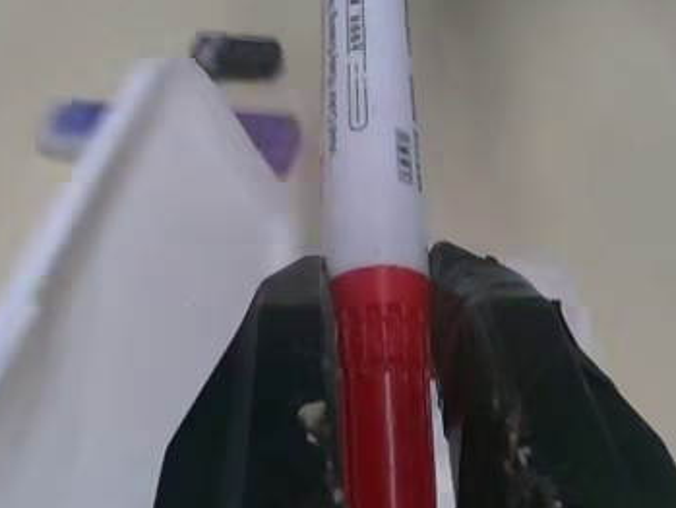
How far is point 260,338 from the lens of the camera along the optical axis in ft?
0.251

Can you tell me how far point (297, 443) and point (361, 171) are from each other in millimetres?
52

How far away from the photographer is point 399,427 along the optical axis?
0.294 feet

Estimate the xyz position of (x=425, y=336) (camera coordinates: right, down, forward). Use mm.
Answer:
(11, 10, 95)

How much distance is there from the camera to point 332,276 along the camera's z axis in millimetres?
99

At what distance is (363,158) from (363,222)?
1.2 cm

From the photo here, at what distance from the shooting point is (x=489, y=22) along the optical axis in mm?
341

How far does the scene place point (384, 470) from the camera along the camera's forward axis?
0.088 m

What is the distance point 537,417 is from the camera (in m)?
0.066

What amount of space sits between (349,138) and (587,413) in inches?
2.29

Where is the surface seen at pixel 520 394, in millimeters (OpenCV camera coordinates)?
(16, 12, 68)

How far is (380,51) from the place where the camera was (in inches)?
4.69

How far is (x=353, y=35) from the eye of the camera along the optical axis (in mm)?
121

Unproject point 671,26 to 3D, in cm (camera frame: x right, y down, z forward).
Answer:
(14.4, -9.8, 32.7)

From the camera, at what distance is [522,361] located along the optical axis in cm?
7.1

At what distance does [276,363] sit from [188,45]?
0.310 metres

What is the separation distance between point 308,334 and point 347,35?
0.208 feet
